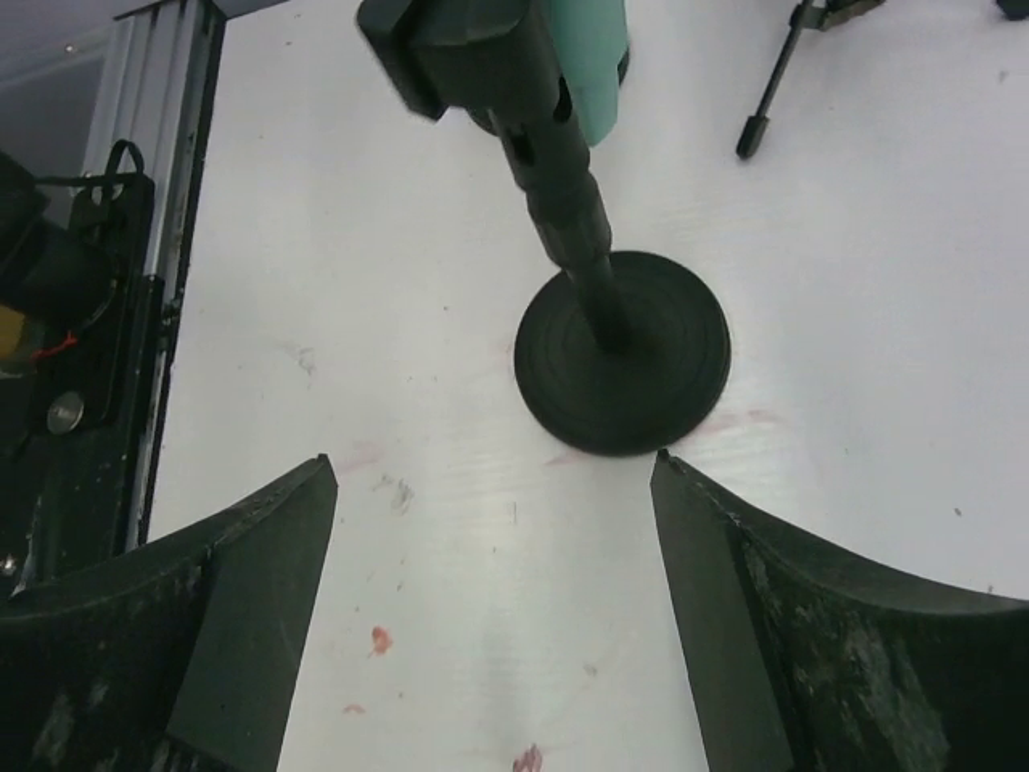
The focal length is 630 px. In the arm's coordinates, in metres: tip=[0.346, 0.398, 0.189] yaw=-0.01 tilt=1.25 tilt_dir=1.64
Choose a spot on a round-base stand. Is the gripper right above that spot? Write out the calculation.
Round-base stand: pixel (634, 401)
Where the gripper would land: (594, 552)
Error right in the picture ≈ 0.025 m
Error up in the picture ≈ 0.069 m
Picture right, in the arm's axes = (cos(yaw), sin(yaw)) = (cos(-0.01), sin(-0.01)) = (1.000, -0.010)
Picture up, in the arm's axes = (-sin(yaw), cos(yaw)) = (0.010, 1.000)
Move = error right × picture right + error up × picture up = 0.025 × (1.000, -0.010) + 0.069 × (0.010, 1.000) = (0.026, 0.069) m
New position = tip + move = (0.346, 0.398) + (0.026, 0.069) = (0.372, 0.467) m
Length of the move = √(0.026² + 0.069²) = 0.074 m
Lined up (within 0.02 m)? 0.074 ≥ 0.02, so no
